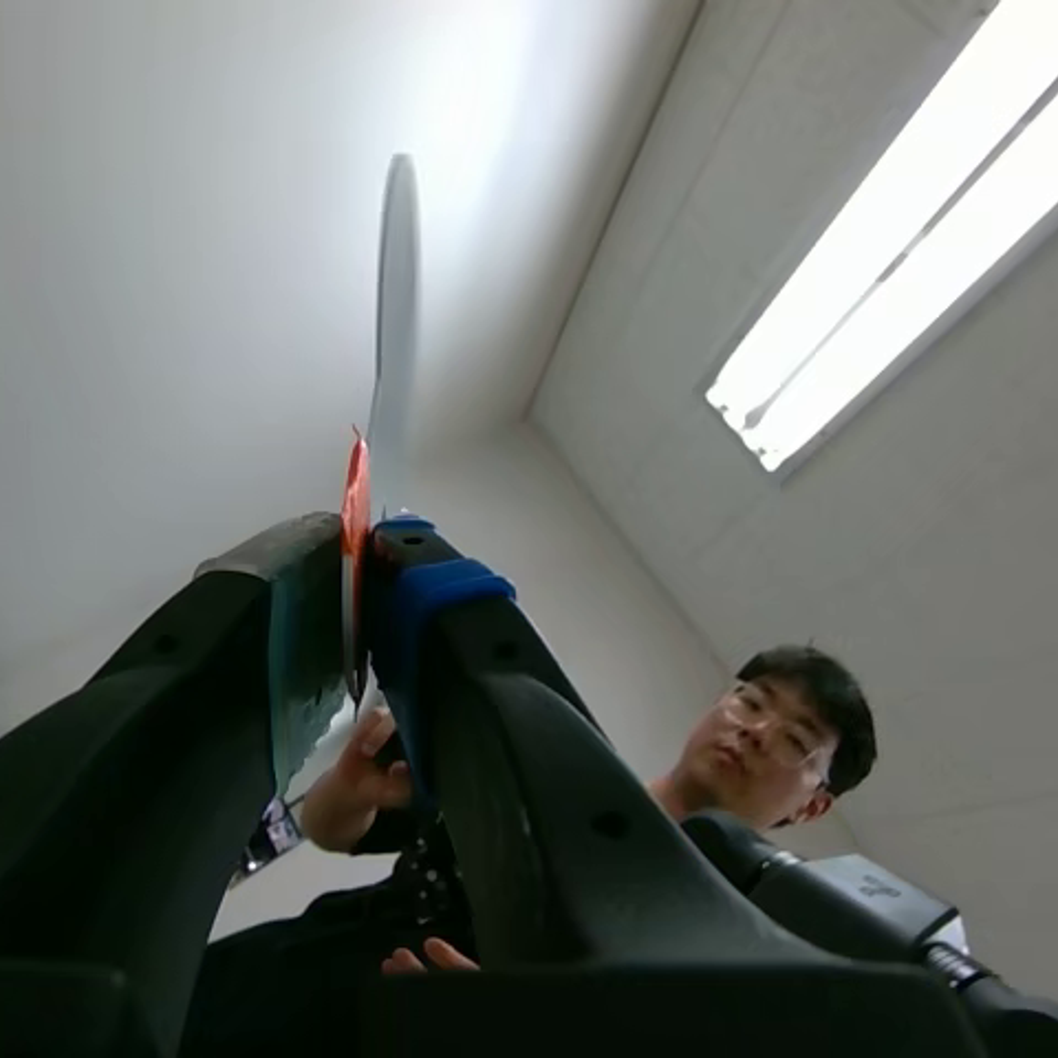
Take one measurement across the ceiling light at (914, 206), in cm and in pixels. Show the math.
Physical span ≈ 25.3 cm
Edges: (876, 167), (982, 277)
Span in pixels = √((982 − 876)² + (277 − 167)²) = 153 px
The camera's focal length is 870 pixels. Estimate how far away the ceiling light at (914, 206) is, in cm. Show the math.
Depth = focal length × physical span ÷ span in pixels = 870 × 25.3 ÷ 153 = 143.9 cm
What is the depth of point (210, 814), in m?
0.087
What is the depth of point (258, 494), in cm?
236.9
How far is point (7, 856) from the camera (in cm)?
6.0
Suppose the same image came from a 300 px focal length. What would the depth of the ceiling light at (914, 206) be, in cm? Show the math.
Depth = focal length × physical span ÷ span in pixels = 300 × 25.3 ÷ 153 = 49.6 cm
